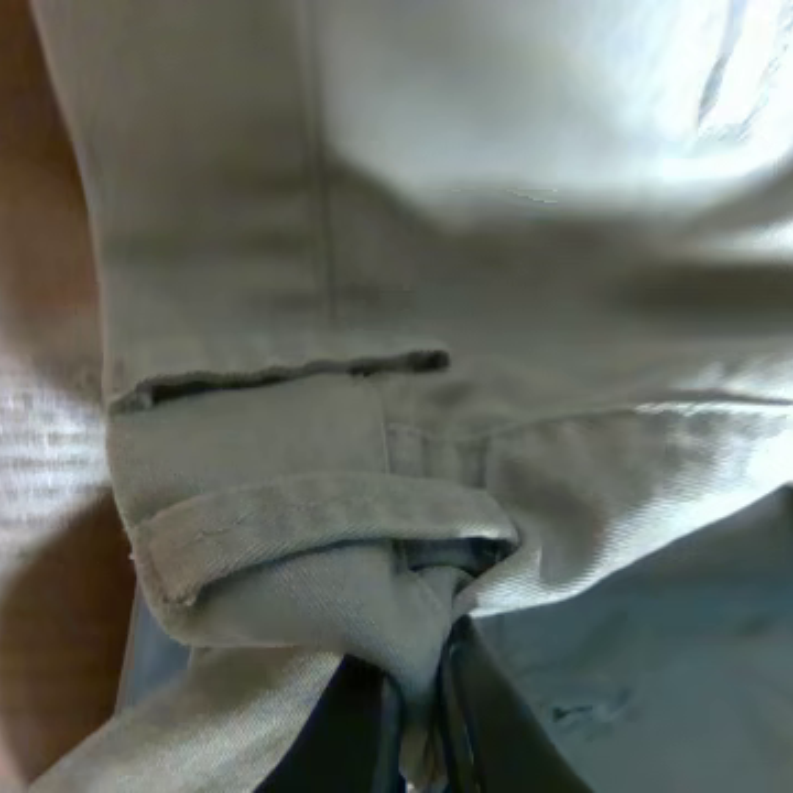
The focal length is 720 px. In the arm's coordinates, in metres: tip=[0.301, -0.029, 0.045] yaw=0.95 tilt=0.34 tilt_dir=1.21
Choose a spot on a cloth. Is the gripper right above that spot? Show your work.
Cloth: pixel (580, 267)
Spot straight below the gripper: (394, 608)
Offset right in the image ≈ 0.047 m
Offset up in the image ≈ 0.041 m
Image right, in the arm's axes = (cos(yaw), sin(yaw)) = (cos(0.95), sin(0.95)) = (0.582, 0.813)
Image up, in the arm's axes = (-sin(yaw), cos(yaw)) = (-0.813, 0.582)
Move = offset right · image right + offset up · image up = 0.047 · (0.582, 0.813) + 0.041 · (-0.813, 0.582) = (-0.006, 0.062) m
Goal = tip + move = (0.301, -0.029) + (-0.006, 0.062) = (0.295, 0.033) m
Distance to move = √((-0.006)² + 0.062²) = 0.062 m
Lined up (within 0.02 m)? 0.062 ≥ 0.02, so no
